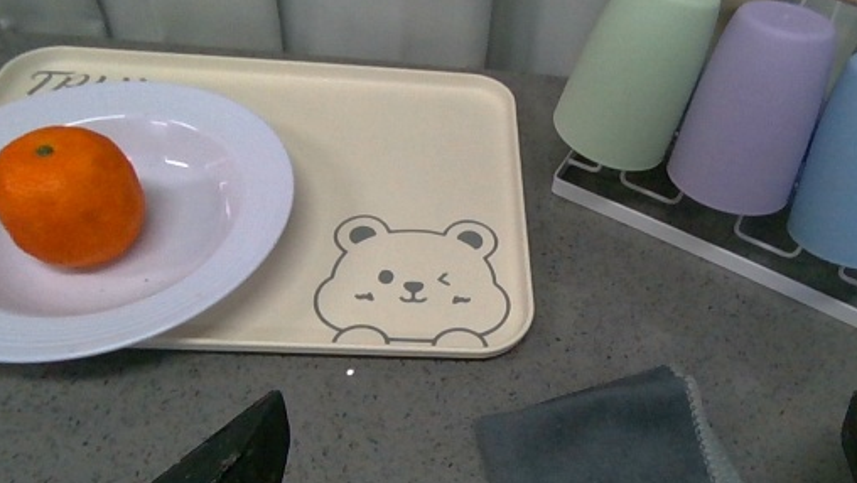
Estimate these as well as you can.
Does aligning the hand with the plate seen at (213, 164) involve moving right?
Answer: No
How far past the fingertips, in the pointing direction, is the plate seen at (213, 164)? Use inches. Answer in a sentence.
Answer: The remaining forward travel before the fingers are even with the plate seen at (213, 164) is 13.6 inches.
